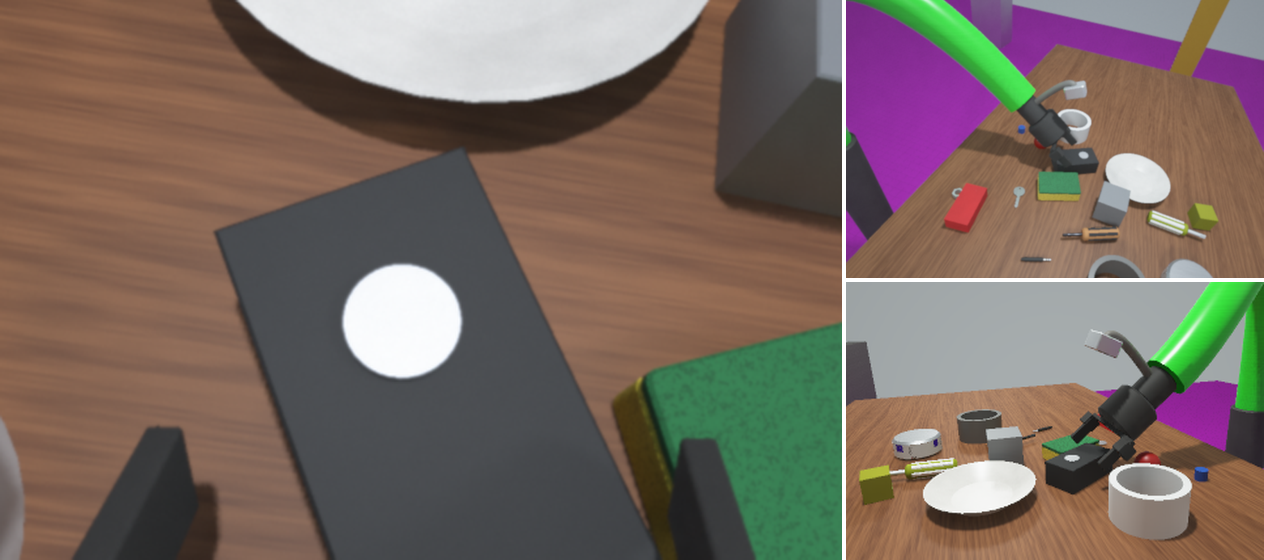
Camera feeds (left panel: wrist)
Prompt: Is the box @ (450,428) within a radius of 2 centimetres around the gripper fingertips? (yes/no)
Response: yes

